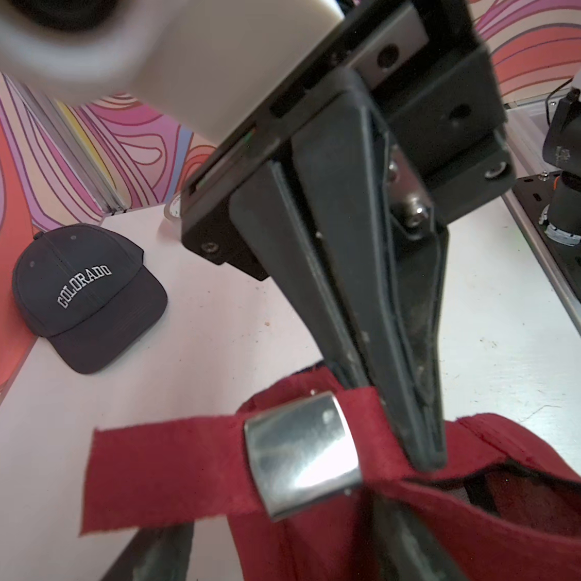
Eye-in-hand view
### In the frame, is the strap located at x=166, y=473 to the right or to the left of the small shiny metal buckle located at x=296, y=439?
left

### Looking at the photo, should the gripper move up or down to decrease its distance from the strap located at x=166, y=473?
up

